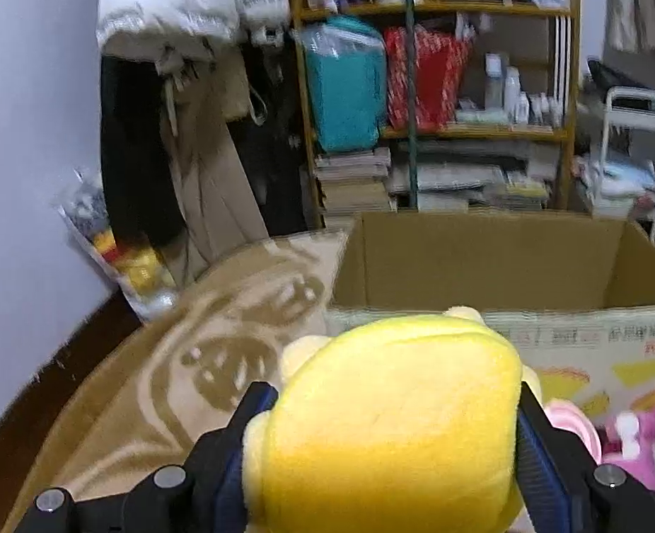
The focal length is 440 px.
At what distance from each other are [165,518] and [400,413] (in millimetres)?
53

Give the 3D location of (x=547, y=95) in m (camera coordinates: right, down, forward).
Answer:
(0.642, -0.525, 1.121)

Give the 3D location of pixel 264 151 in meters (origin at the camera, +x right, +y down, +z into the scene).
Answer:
(-0.182, -0.321, 1.191)

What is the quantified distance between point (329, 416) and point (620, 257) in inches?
14.07

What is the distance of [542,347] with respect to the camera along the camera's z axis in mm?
231

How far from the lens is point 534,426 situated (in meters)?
0.084

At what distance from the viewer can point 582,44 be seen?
40.98 inches

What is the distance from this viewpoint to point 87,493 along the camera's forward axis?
28.5 centimetres

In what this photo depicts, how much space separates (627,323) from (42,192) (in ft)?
3.933

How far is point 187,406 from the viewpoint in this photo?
0.365 meters

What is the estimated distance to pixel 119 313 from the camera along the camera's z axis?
4.081 feet

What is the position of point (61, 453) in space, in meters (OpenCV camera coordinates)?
(-0.309, 0.204, 0.396)

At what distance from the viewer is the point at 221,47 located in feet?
3.201

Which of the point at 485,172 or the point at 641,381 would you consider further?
the point at 485,172

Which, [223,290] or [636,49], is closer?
[223,290]

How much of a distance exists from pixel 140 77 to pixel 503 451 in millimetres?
1041

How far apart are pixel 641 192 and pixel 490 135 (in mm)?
407

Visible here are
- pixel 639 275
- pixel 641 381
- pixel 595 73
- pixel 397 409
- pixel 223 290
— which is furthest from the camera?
pixel 595 73

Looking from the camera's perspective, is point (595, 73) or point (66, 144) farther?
point (66, 144)

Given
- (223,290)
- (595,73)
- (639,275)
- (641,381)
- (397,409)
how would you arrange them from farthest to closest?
1. (595,73)
2. (223,290)
3. (639,275)
4. (641,381)
5. (397,409)

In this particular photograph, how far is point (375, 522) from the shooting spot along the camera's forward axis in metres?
0.081

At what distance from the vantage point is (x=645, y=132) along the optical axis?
0.984 m

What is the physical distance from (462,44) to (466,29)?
4.2 centimetres
